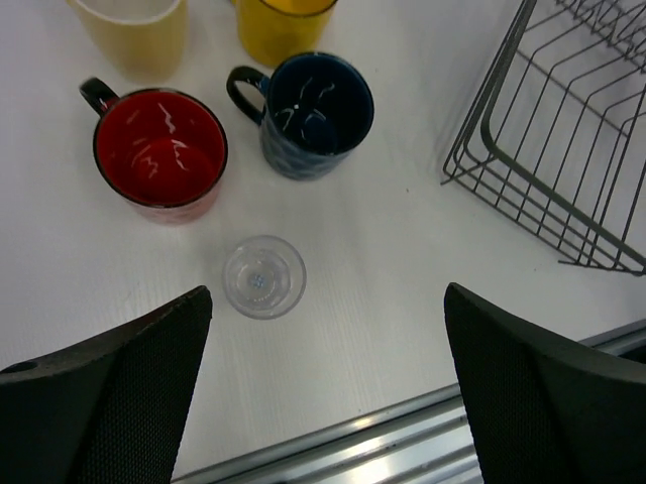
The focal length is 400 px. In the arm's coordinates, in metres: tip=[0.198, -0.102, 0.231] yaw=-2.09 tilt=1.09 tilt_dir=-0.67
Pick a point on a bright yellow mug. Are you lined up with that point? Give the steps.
Bright yellow mug: pixel (277, 29)
Where the gripper would land if lowered vertically: (260, 309)
Gap right in the picture ≈ 0.000 m
Gap up in the picture ≈ 0.234 m
Picture right, in the arm's axes = (cos(yaw), sin(yaw)) = (cos(-2.09), sin(-2.09)) = (-0.496, -0.868)
Picture up, in the arm's axes = (-sin(yaw), cos(yaw)) = (0.868, -0.496)
Move = gap right × picture right + gap up × picture up = 0.000 × (-0.496, -0.868) + 0.234 × (0.868, -0.496) = (0.203, -0.116) m
Goal = tip + move = (0.198, -0.102) + (0.203, -0.116) = (0.401, -0.218) m
Distance to move = √(0.203² + (-0.116)²) = 0.234 m
Lined up (within 0.02 m)? 0.234 ≥ 0.02, so no
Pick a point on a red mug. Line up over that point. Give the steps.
Red mug: pixel (159, 141)
Where the gripper would land if lowered vertically: (260, 309)
Gap right in the picture ≈ -0.092 m
Gap up in the picture ≈ 0.141 m
Picture right, in the arm's axes = (cos(yaw), sin(yaw)) = (cos(-2.09), sin(-2.09)) = (-0.496, -0.868)
Picture up, in the arm's axes = (-sin(yaw), cos(yaw)) = (0.868, -0.496)
Move = gap right × picture right + gap up × picture up = -0.092 × (-0.496, -0.868) + 0.141 × (0.868, -0.496) = (0.168, 0.010) m
Goal = tip + move = (0.198, -0.102) + (0.168, 0.010) = (0.366, -0.092) m
Distance to move = √(0.168² + 0.010²) = 0.168 m
Lined up before the move (within 0.02 m)? 0.168 ≥ 0.02, so no
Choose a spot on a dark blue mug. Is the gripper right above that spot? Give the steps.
Dark blue mug: pixel (317, 115)
Where the gripper would land if lowered vertically: (260, 309)
Gap right in the picture ≈ 0.048 m
Gap up in the picture ≈ 0.186 m
Picture right, in the arm's axes = (cos(yaw), sin(yaw)) = (cos(-2.09), sin(-2.09)) = (-0.496, -0.868)
Picture up, in the arm's axes = (-sin(yaw), cos(yaw)) = (0.868, -0.496)
Move = gap right × picture right + gap up × picture up = 0.048 × (-0.496, -0.868) + 0.186 × (0.868, -0.496) = (0.138, -0.134) m
Goal = tip + move = (0.198, -0.102) + (0.138, -0.134) = (0.336, -0.236) m
Distance to move = √(0.138² + (-0.134)²) = 0.192 m
Lined up (within 0.02 m)? 0.192 ≥ 0.02, so no
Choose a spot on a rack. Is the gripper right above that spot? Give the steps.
Rack: pixel (555, 160)
Where the gripper would land if lowered vertically: (260, 309)
Gap right in the picture ≈ 0.343 m
Gap up in the picture ≈ 0.174 m
Picture right, in the arm's axes = (cos(yaw), sin(yaw)) = (cos(-2.09), sin(-2.09)) = (-0.496, -0.868)
Picture up, in the arm's axes = (-sin(yaw), cos(yaw)) = (0.868, -0.496)
Move = gap right × picture right + gap up × picture up = 0.343 × (-0.496, -0.868) + 0.174 × (0.868, -0.496) = (-0.019, -0.384) m
Goal = tip + move = (0.198, -0.102) + (-0.019, -0.384) = (0.179, -0.486) m
Distance to move = √((-0.019)² + (-0.384)²) = 0.384 m
Lined up (within 0.02 m)? 0.384 ≥ 0.02, so no
